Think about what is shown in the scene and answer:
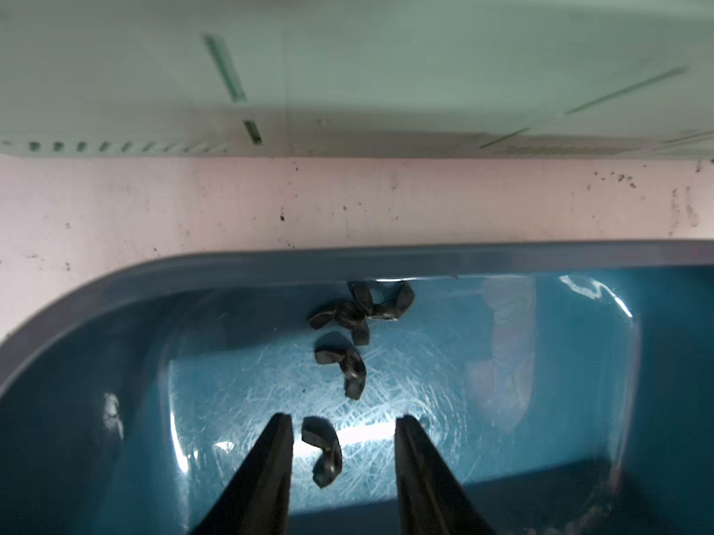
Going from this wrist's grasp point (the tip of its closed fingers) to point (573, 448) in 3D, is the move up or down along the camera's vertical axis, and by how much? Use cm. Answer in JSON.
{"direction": "down", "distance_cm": 3.9}

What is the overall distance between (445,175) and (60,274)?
0.149m

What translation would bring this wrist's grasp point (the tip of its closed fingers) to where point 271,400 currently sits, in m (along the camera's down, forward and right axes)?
(0.002, 0.026, -0.030)

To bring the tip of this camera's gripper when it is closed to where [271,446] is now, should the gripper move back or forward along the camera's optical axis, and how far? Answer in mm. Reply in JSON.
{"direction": "back", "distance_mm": 18}

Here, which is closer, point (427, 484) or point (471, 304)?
point (427, 484)

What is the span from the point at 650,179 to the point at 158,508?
0.802 ft

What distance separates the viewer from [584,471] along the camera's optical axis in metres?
0.166

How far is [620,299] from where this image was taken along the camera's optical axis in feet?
0.509

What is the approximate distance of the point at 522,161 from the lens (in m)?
0.134

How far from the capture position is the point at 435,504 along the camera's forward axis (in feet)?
0.205

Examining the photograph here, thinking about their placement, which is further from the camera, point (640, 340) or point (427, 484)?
point (640, 340)

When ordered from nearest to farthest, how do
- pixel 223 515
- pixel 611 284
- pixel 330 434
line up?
1. pixel 223 515
2. pixel 330 434
3. pixel 611 284

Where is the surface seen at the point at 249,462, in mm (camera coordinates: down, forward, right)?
(45, 73, -27)

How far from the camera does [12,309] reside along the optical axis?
0.099 m

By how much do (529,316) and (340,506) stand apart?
0.119 m

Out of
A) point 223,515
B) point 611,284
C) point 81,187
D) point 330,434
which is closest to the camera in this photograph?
point 223,515

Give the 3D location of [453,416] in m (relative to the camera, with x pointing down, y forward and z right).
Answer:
(0.065, 0.143, 0.045)

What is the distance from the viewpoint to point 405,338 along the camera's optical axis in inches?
5.19

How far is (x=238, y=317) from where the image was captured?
11.4 cm

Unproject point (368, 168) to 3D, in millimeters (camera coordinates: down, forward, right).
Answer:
(-37, 119, 4)

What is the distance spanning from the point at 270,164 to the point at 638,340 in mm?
196

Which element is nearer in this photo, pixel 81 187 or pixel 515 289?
pixel 81 187

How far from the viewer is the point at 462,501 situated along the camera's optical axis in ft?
0.208

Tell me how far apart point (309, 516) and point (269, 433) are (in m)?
0.078

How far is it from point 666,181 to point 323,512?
0.716ft

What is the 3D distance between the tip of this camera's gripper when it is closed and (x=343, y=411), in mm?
36

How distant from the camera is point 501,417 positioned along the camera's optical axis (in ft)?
0.490
